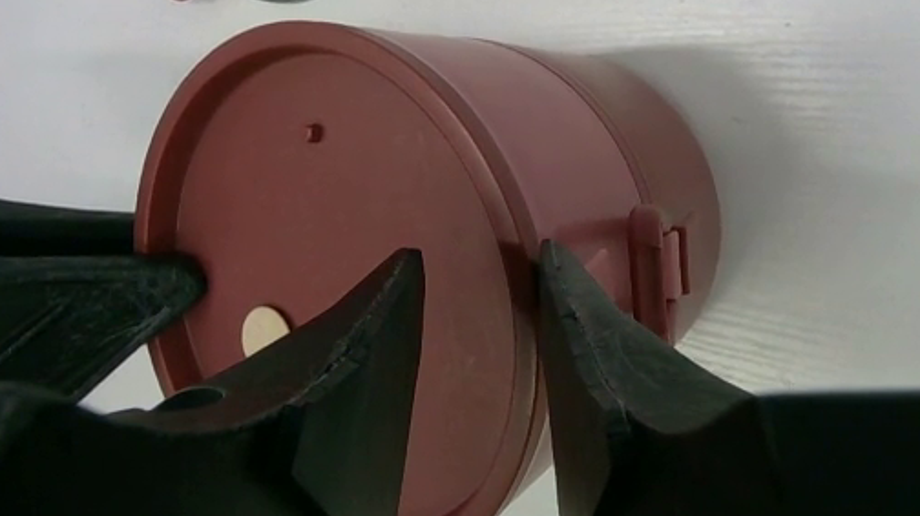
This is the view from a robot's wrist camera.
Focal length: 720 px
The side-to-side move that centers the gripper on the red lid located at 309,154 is 2 inches to the left.
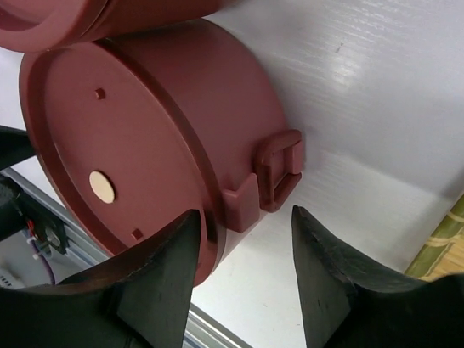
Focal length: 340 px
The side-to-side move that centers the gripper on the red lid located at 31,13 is 3 inches to the left.
